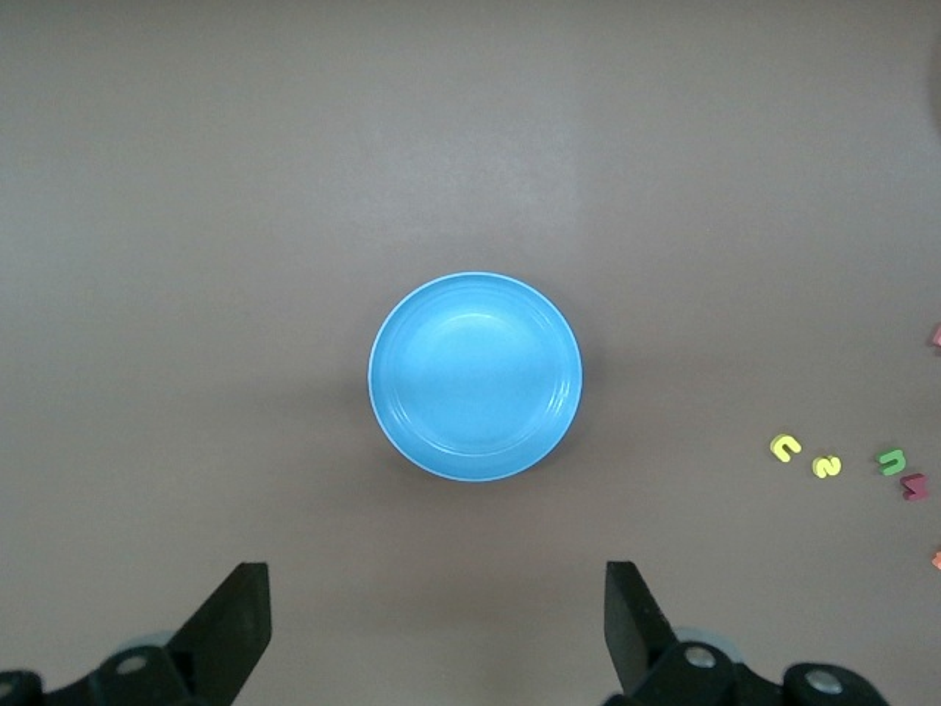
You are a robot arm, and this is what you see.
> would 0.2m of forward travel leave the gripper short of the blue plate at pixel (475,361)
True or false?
True.
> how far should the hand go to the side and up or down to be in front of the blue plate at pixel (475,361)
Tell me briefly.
You'd go 0.010m right and 0.027m up.
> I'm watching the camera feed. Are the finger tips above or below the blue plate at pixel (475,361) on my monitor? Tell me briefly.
In the shot, the finger tips are below the blue plate at pixel (475,361).
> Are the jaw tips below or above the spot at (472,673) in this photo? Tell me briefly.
In the photo, the jaw tips are above the spot at (472,673).
